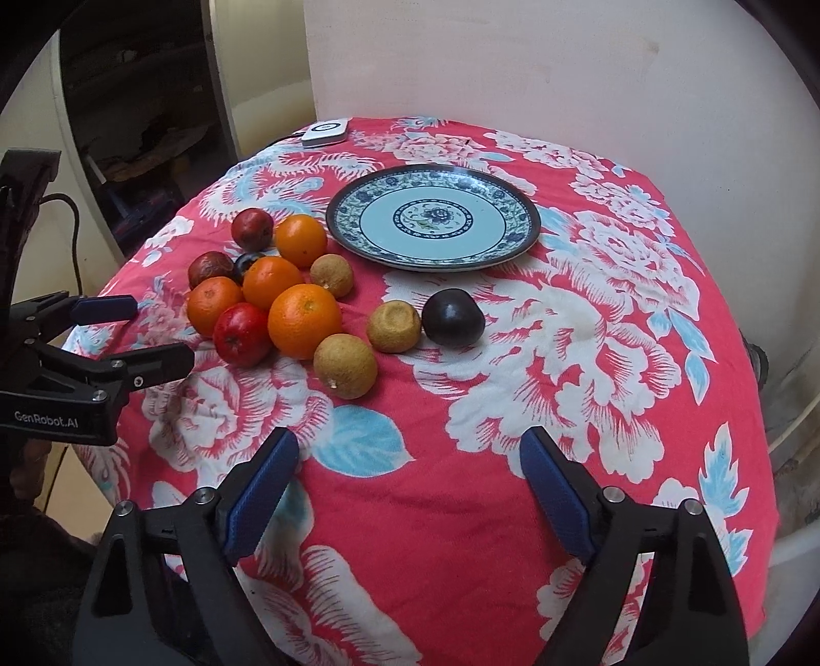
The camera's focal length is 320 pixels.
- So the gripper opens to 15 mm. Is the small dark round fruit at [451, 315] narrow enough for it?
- Nope.
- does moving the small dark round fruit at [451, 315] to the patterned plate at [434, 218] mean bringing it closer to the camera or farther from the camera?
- Farther.
